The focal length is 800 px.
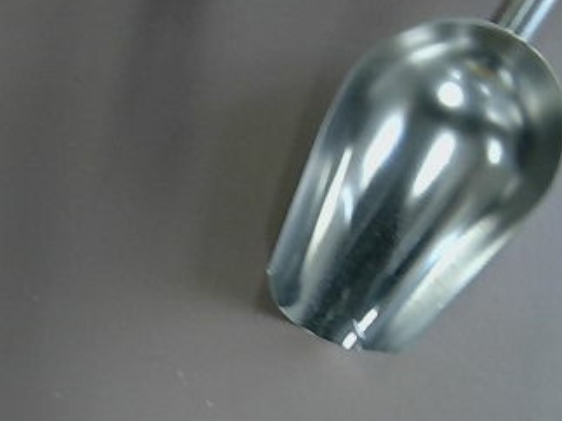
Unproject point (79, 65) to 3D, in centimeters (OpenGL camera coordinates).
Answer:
(-8.3, 6.0, -33.1)

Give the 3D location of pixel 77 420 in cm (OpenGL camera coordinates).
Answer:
(-8.3, -8.6, -32.0)

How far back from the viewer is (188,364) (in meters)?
0.33

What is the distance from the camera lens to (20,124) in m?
0.33

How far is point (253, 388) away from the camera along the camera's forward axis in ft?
1.08

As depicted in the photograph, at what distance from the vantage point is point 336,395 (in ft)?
1.09

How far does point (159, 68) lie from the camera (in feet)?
1.10

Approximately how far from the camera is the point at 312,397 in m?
0.33

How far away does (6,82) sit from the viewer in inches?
12.83

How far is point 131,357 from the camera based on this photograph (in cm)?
32.4

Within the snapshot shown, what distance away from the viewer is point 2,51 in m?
0.33

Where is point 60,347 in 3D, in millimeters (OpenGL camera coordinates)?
(-90, -56, -321)
